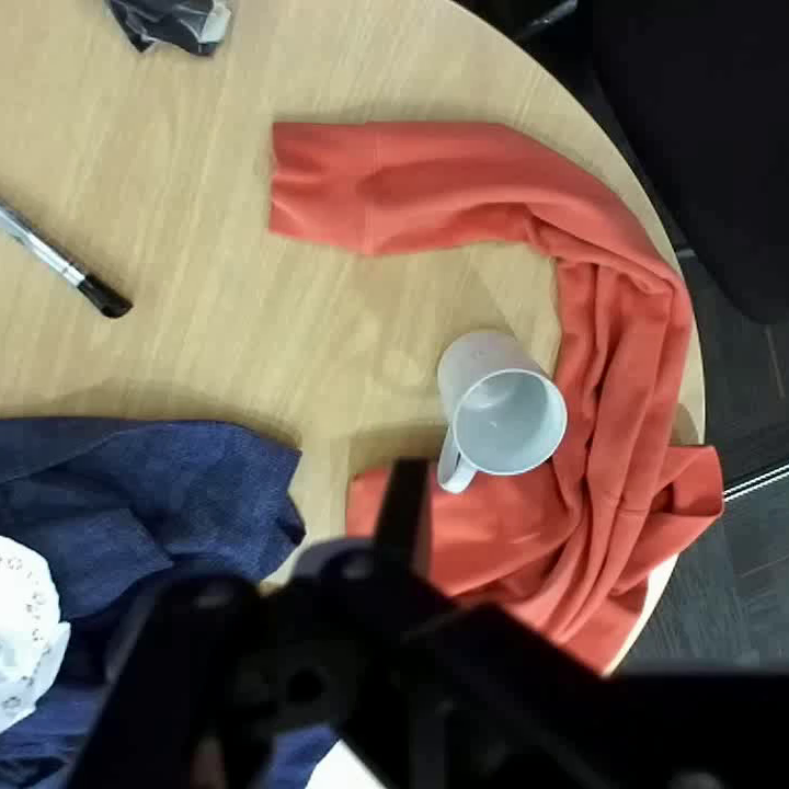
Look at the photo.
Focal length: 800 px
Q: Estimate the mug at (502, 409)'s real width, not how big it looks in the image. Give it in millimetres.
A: 102 mm
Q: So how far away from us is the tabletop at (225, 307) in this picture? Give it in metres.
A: 0.68 m
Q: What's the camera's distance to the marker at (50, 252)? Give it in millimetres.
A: 616 mm
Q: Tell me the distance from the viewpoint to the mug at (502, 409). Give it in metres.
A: 0.70 m
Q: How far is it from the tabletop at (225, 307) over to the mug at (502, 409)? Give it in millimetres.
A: 251 mm
